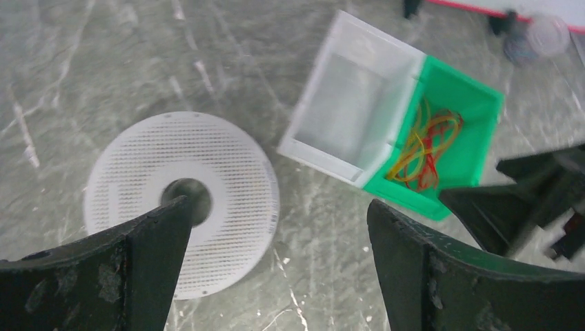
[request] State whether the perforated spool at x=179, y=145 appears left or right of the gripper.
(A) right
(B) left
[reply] B
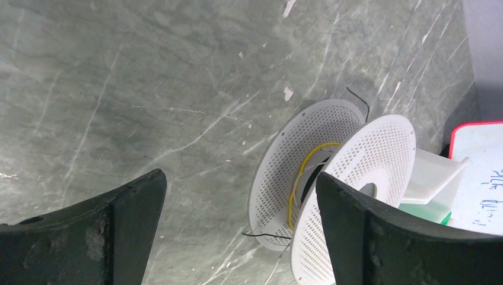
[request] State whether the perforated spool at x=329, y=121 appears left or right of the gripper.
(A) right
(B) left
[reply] A
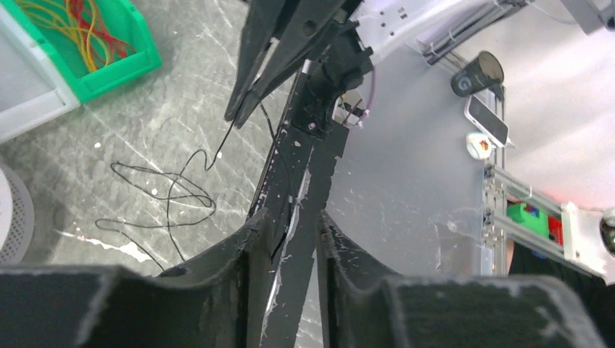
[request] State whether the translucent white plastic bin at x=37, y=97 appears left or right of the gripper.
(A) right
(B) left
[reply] B
